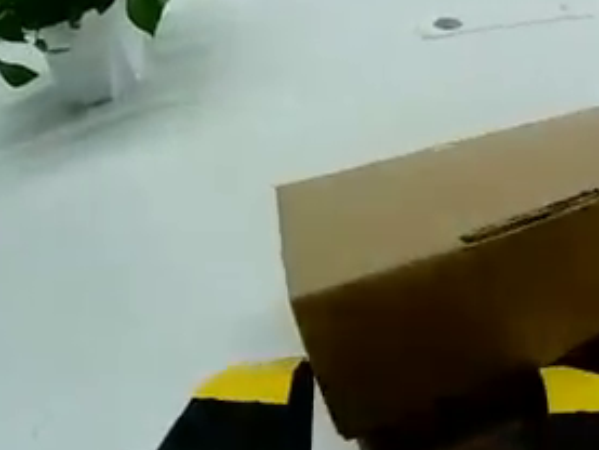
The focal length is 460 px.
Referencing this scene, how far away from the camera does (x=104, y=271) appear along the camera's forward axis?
1.161 feet

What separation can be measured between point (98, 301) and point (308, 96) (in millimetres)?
298

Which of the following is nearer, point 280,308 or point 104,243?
point 280,308

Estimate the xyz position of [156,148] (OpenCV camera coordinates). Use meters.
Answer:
(-0.152, -0.074, 0.459)

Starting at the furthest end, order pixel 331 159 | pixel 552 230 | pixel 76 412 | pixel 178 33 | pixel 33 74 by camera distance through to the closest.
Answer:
pixel 178 33 → pixel 33 74 → pixel 331 159 → pixel 76 412 → pixel 552 230

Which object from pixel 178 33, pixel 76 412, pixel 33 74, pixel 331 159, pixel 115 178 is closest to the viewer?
pixel 76 412

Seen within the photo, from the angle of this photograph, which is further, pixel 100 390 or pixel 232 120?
pixel 232 120

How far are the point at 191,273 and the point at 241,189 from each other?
0.092 metres

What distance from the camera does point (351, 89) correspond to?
1.551 feet

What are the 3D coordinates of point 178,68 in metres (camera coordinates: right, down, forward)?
(-0.175, -0.204, 0.587)

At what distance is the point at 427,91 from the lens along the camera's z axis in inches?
17.68

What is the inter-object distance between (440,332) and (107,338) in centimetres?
28.3

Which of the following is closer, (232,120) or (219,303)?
(219,303)

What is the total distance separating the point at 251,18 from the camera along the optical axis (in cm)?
67.3

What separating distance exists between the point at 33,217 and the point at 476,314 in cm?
45.7

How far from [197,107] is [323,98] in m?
0.146

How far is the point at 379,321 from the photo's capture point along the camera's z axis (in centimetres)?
9.6

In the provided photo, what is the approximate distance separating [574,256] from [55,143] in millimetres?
571

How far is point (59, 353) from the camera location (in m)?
0.305

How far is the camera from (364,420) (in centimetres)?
10.3

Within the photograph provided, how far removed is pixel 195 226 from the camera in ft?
1.220

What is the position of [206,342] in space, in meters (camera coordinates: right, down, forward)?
(-0.065, 0.079, 0.296)

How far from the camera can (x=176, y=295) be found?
1.073 feet
